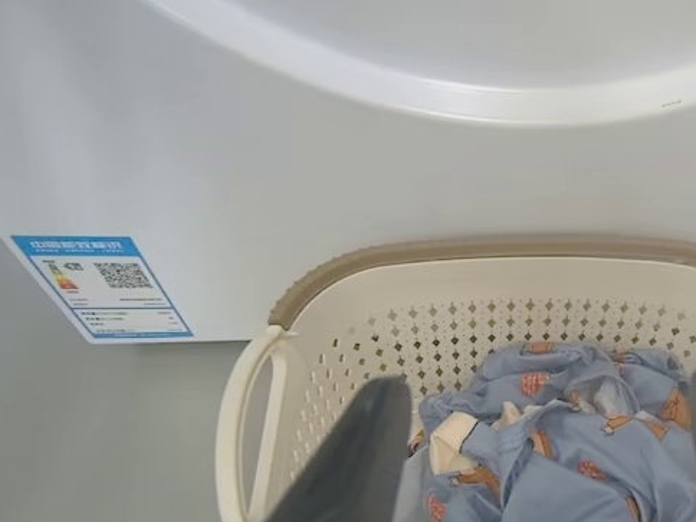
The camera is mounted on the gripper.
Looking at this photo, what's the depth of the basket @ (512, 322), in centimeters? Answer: around 44.8 centimeters
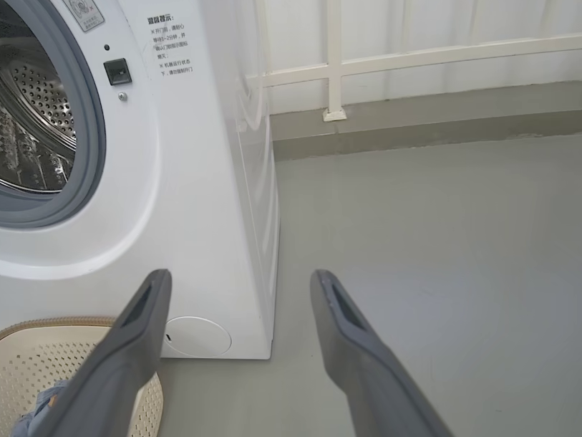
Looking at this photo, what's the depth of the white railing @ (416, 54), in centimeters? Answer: around 105.4 centimeters
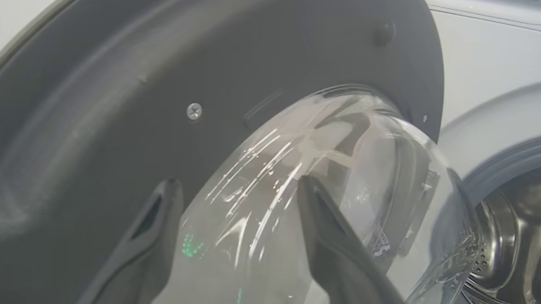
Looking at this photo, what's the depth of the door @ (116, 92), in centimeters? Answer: around 10.4 centimeters
